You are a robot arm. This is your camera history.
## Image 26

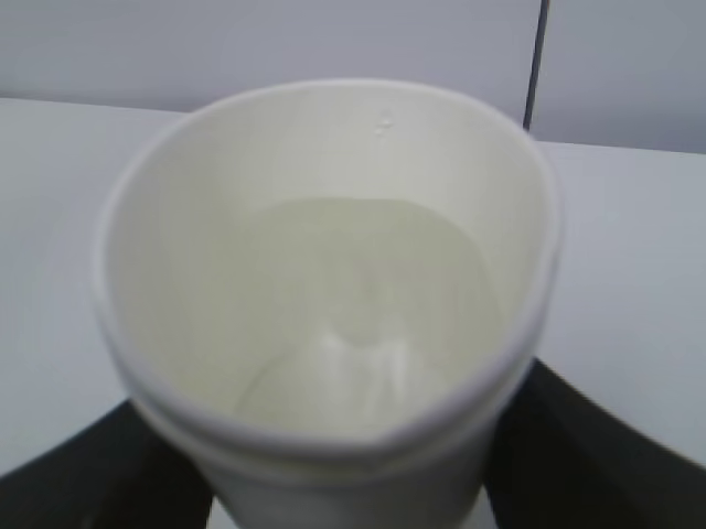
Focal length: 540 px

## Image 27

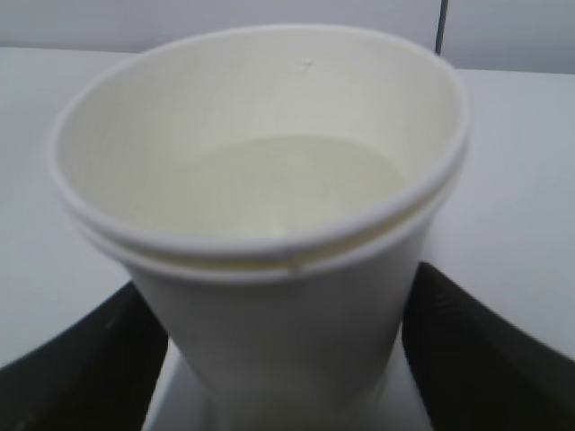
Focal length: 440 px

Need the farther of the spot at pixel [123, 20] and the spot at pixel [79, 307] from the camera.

It's the spot at pixel [123, 20].

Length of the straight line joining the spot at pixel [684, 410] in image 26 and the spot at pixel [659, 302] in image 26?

Best guess: 46 mm.

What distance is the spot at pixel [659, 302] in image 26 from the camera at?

Approximately 203 mm.

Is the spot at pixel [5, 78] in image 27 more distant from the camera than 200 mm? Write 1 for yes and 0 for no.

1

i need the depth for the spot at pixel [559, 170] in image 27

Depth: 197 mm.

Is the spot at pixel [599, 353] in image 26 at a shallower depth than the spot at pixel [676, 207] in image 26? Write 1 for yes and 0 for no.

1

